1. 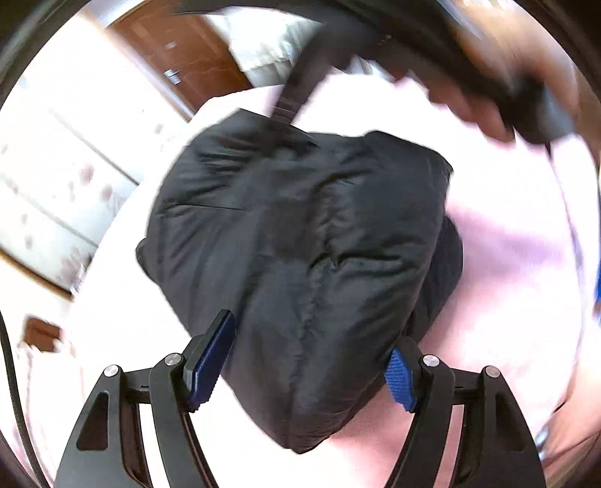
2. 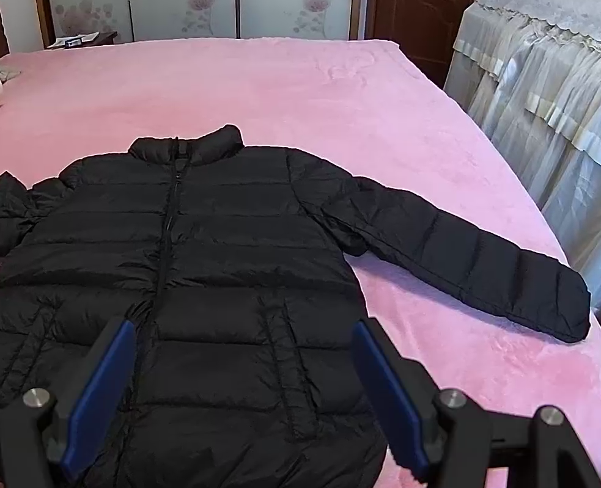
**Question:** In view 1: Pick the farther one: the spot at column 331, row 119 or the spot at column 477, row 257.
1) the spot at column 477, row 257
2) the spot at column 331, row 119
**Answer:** 2

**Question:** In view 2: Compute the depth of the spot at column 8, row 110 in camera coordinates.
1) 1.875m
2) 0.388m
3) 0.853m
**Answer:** 3

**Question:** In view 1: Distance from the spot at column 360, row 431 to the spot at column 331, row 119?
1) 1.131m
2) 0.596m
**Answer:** 2

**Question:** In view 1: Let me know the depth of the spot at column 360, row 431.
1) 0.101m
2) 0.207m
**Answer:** 2

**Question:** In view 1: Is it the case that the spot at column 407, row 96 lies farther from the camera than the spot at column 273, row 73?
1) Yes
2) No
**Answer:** 2

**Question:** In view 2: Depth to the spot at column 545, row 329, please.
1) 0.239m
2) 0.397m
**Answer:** 2

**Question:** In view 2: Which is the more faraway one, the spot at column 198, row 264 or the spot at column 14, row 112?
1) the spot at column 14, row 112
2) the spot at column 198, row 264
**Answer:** 1

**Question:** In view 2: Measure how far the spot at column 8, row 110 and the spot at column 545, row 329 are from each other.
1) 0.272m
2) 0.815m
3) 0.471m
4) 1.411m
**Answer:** 4

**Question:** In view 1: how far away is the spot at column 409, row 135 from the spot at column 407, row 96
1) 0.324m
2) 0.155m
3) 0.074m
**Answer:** 2

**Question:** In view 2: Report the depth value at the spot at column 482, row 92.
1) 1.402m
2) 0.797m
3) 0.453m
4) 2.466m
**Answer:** 1

